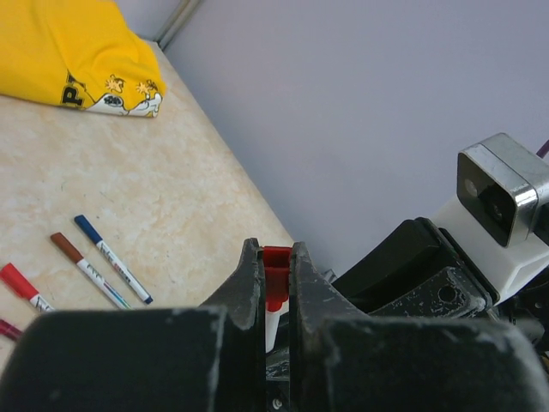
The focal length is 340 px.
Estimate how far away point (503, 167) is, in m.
0.150
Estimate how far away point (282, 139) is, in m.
0.789
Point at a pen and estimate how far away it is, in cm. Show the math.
Location: (81, 221)
Opposite edges: (77, 216), (150, 302)
Apparent span = √((150 − 77)² + (302 − 216)²) = 113 px
True span ≈ 13.9 cm
Distance from the camera = focal length × true span ÷ apparent span = 340 × 13.9 ÷ 113 = 41.8 cm
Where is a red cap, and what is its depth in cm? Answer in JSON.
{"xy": [10, 275], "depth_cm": 32.6}
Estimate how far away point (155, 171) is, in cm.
57.2
